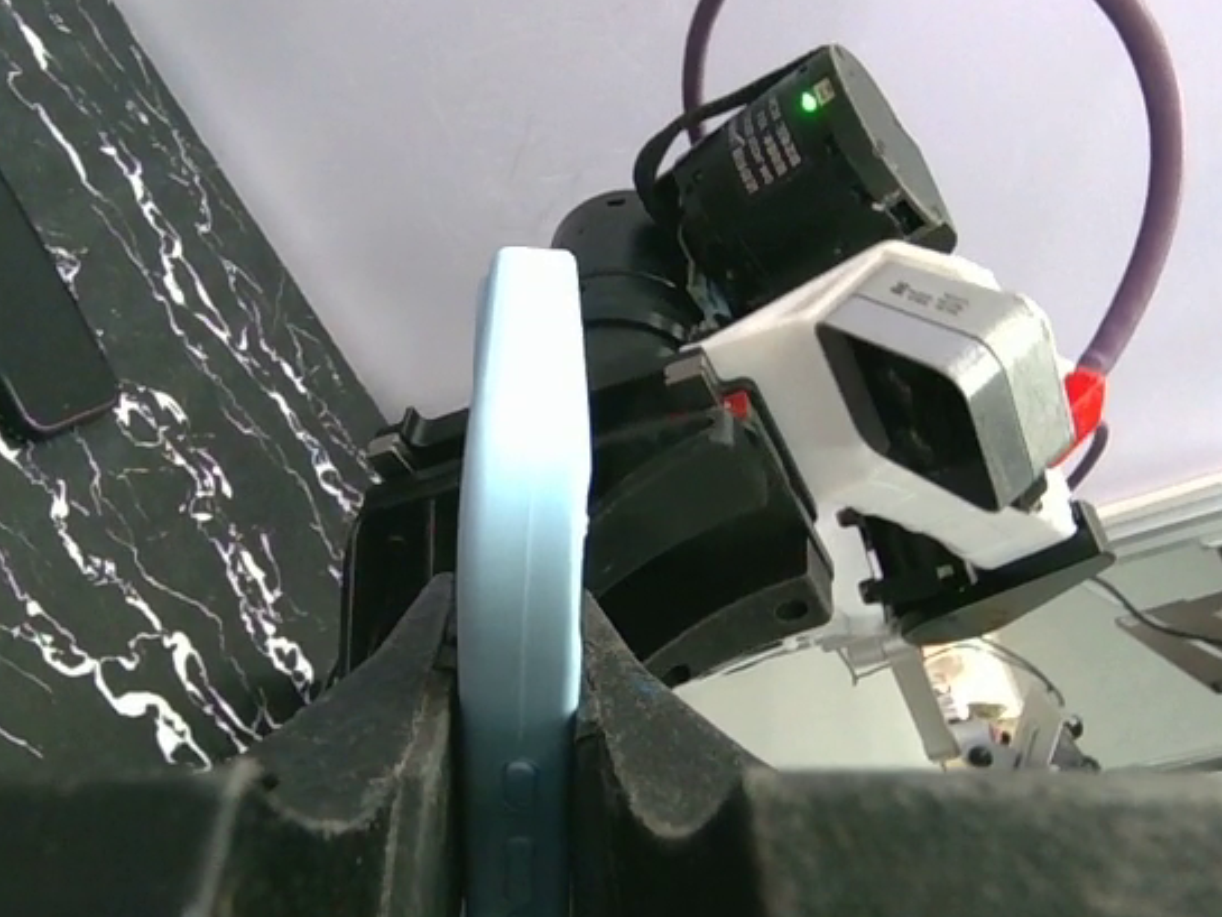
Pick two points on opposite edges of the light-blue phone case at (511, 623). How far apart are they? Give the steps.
Physical span ≈ 1.3 cm
Endpoints: (454, 621), (580, 627)
Apparent span = √((580 - 454)² + (627 - 621)²) = 126 px
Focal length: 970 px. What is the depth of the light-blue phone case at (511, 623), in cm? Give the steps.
Distance = focal length × physical span / apparent span = 970 × 1.3 / 126 = 10.0 cm
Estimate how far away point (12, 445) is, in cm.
46.6
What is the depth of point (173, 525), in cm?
54.7
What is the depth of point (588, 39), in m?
0.684
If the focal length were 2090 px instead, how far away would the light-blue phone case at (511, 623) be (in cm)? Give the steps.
Distance = focal length × physical span / apparent span = 2090 × 1.3 / 126 = 21.6 cm
